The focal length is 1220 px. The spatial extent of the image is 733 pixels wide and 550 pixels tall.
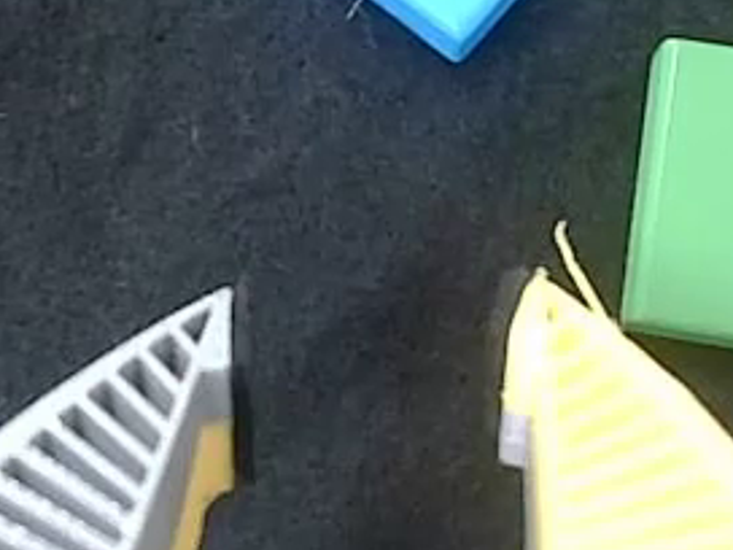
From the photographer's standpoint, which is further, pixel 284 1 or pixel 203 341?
pixel 284 1

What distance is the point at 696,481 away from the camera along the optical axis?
0.10m

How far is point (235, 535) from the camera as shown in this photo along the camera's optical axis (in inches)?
5.93

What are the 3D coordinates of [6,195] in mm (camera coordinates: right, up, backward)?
(-47, 10, -158)

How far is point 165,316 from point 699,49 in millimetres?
73

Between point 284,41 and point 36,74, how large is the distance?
0.03 m

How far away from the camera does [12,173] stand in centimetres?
15.8

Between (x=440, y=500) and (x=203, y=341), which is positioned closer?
(x=203, y=341)

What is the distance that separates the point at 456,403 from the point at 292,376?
20 millimetres

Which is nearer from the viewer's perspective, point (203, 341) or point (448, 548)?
point (203, 341)

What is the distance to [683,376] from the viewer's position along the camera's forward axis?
5.96 inches

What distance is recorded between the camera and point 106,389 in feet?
0.38

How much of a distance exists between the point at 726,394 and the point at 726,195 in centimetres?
2.5

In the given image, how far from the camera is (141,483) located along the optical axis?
10.5cm

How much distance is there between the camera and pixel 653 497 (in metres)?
0.10

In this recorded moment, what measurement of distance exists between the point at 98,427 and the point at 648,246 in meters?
0.07

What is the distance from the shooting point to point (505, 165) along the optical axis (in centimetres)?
15.6

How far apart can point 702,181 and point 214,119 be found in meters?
0.06

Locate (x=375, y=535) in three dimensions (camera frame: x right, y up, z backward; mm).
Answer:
(1, -31, -150)

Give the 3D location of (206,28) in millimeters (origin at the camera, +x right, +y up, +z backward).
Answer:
(-21, 33, -160)

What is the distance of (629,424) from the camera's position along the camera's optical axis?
0.350ft
